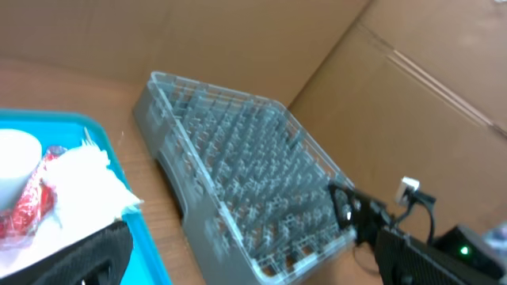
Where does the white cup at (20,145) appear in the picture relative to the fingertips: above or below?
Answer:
Above
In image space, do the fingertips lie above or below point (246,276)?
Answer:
Above
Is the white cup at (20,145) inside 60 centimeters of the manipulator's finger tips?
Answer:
Yes
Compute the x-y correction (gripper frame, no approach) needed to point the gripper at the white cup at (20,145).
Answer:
27.2 centimeters to the left / 6.0 centimeters down
